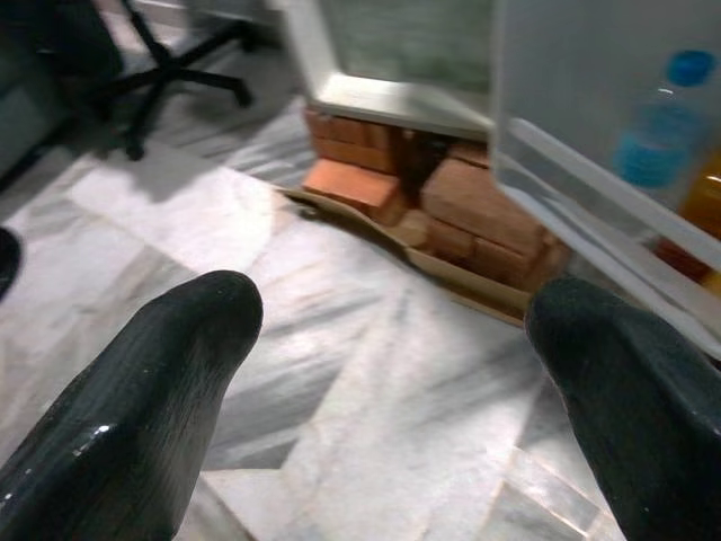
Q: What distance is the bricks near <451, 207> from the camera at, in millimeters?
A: Its depth is about 761 millimeters.
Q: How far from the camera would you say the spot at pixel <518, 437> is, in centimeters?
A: 70.7 centimeters, roughly.
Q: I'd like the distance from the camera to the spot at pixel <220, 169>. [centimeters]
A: I'd estimate 120.9 centimeters.
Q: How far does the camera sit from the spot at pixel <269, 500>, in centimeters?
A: 74.2 centimeters from the camera.
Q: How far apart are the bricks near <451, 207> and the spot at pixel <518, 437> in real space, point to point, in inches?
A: Just about 15.0 inches.
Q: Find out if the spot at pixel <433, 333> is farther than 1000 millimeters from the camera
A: No
